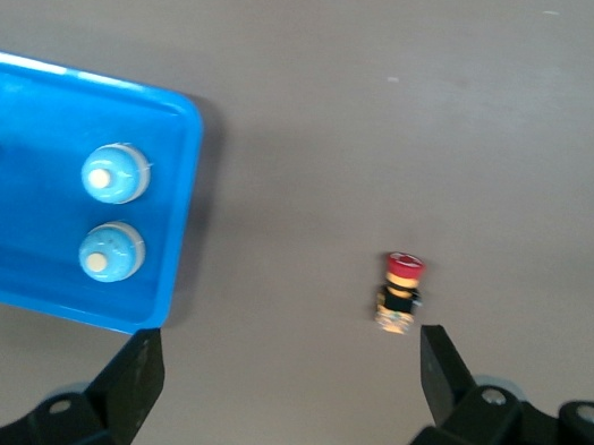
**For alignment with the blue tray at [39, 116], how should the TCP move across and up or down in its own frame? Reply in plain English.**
The in-plane displacement from the gripper axis to the blue tray at [39, 116] amounts to 28.8 cm left and 8.7 cm up.

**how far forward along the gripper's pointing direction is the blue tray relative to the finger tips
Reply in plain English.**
In the pointing direction, the distance still to close between the jaws and the blue tray is 31.8 cm.

